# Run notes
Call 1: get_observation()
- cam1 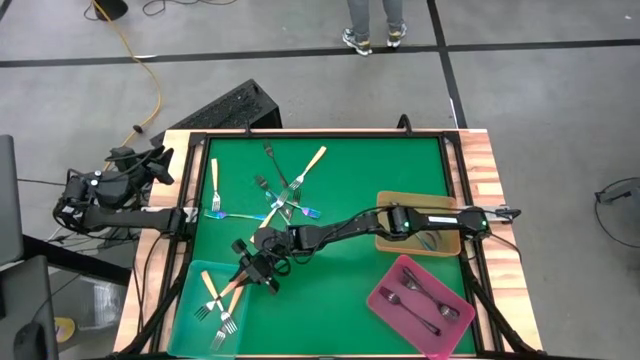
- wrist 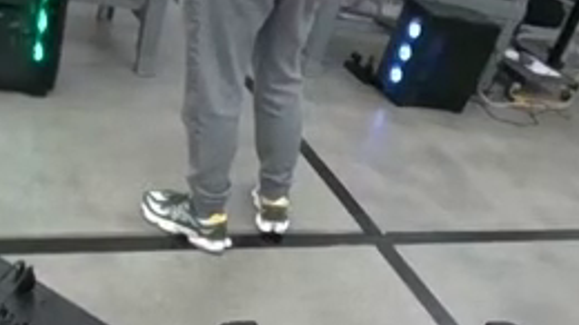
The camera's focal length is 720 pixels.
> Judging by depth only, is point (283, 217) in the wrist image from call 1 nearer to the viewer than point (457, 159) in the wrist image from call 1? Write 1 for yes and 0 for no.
1
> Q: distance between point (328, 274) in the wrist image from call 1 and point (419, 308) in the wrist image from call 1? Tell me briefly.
About 0.29m.
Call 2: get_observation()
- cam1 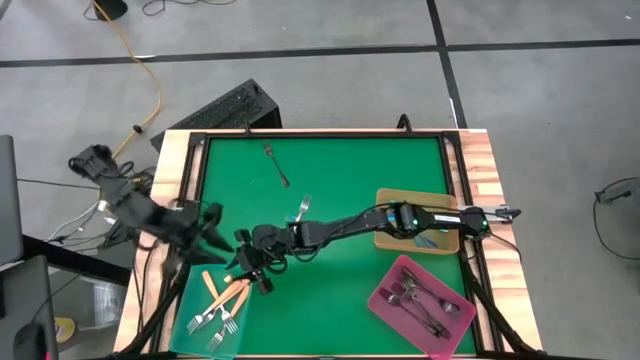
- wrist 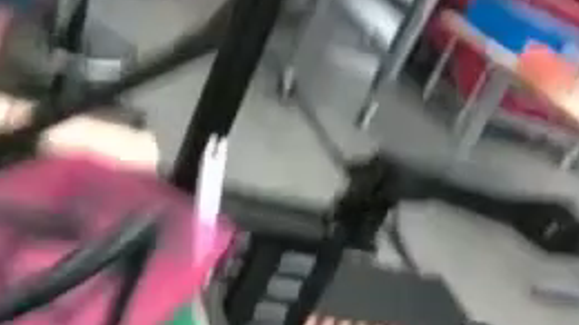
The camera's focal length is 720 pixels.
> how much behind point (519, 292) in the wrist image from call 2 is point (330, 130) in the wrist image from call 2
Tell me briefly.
by 0.87m
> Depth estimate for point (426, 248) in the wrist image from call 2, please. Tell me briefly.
About 3.00m.
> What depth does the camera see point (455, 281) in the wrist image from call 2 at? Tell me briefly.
Somewhere near 2.85m.
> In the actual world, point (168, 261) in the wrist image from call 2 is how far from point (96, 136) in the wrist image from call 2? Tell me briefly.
Estimated: 0.24m.
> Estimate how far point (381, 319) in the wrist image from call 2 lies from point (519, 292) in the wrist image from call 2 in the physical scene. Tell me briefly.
~0.96m
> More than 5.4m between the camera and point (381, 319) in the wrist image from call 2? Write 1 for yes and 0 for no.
0
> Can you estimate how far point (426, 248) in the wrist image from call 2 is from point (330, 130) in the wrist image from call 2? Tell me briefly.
It comes to 1.07m.
